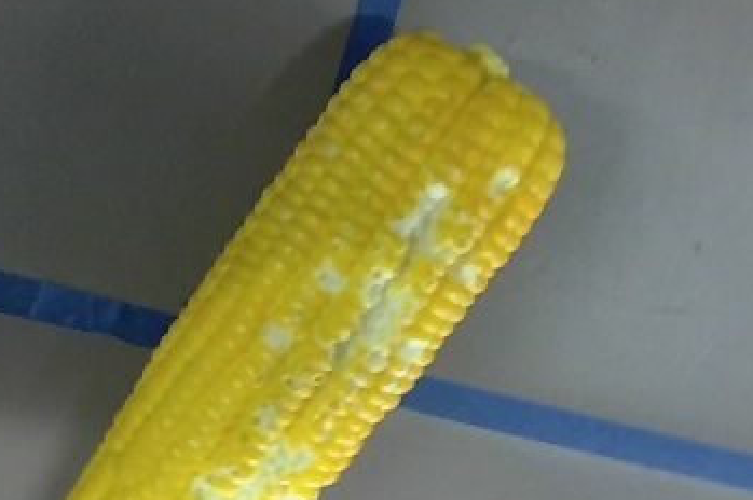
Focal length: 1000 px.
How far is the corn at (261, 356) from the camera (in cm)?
21.6
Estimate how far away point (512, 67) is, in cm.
25.0
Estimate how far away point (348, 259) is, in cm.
20.2
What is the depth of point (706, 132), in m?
0.259
